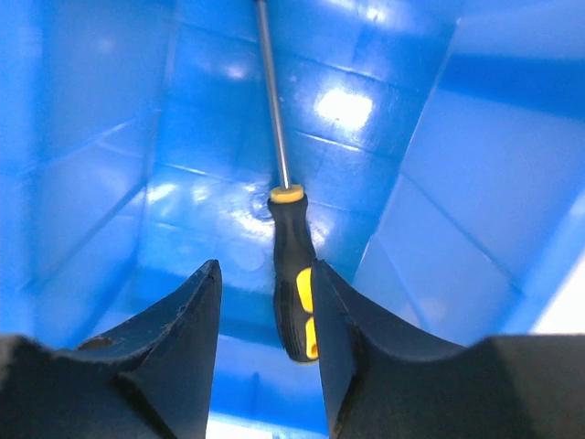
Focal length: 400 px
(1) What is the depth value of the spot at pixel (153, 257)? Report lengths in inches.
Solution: 8.8 inches
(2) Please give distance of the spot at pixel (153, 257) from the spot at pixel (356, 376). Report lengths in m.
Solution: 0.178 metres
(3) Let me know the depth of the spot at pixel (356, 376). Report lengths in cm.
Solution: 7.1 centimetres
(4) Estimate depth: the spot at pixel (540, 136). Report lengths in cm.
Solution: 12.5 centimetres
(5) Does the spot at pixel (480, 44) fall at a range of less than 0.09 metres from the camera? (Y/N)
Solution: N
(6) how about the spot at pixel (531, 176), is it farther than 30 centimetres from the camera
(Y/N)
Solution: N
